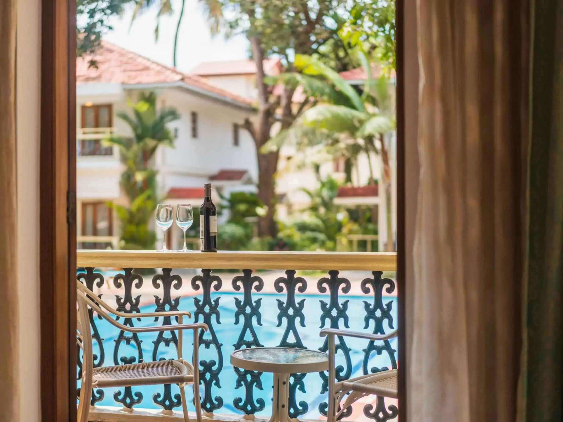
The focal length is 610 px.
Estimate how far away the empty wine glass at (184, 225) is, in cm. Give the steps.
Edge pixels: (184, 204), (184, 251)
Physical size: about 25.1 cm
Size in pixels = 251 - 204 = 47 px
Distance = focal length * physical size / size in pixels = 610 * 25.1 / 47 = 325.8 cm
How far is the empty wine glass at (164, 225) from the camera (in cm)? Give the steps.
Edge pixels: (164, 203), (164, 251)
Physical size: about 25.7 cm
Size in pixels = 251 - 203 = 48 px
Distance = focal length * physical size / size in pixels = 610 * 25.7 / 48 = 326.6 cm
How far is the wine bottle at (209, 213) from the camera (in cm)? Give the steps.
Edge pixels: (208, 183), (208, 252)
Physical size: about 35.4 cm
Size in pixels = 252 - 183 = 69 px
Distance = focal length * physical size / size in pixels = 610 * 35.4 / 69 = 313.0 cm
